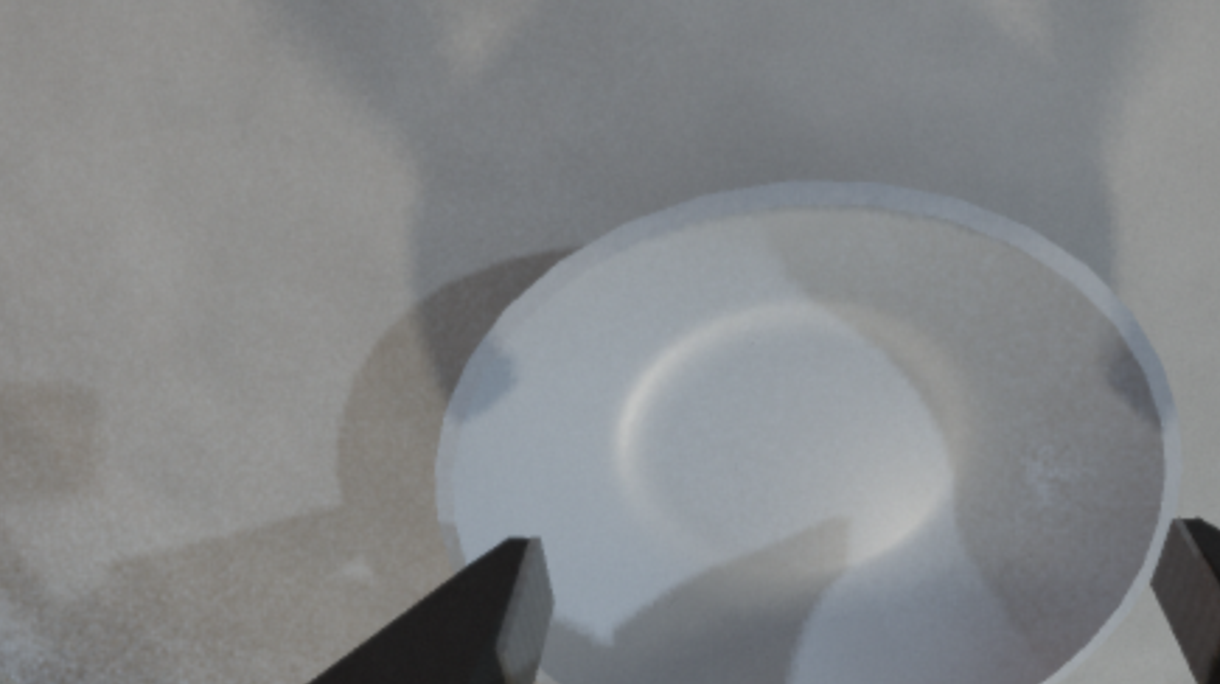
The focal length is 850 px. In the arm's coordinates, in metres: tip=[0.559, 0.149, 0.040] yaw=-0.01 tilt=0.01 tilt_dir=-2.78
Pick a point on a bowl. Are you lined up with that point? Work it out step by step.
Bowl: at (817, 469)
Going straight down, the gripper lands at: (846, 419)
Gap right in the picture ≈ -0.005 m
Gap up in the picture ≈ -0.011 m
Picture right, in the arm's axes = (cos(yaw), sin(yaw)) = (cos(-0.01), sin(-0.01)) = (1.000, -0.010)
Picture up, in the arm's axes = (-sin(yaw), cos(yaw)) = (0.010, 1.000)
Move = gap right · picture right + gap up · picture up = -0.005 · (1.000, -0.010) + (-0.011) · (0.010, 1.000) = (-0.005, -0.011) m
Goal = tip + move = (0.559, 0.149) + (-0.005, -0.011) = (0.554, 0.138) m
Length of the move = √((-0.005)² + (-0.011)²) = 0.012 m
Lined up (within 0.02 m)? 0.012 < 0.02, so yes
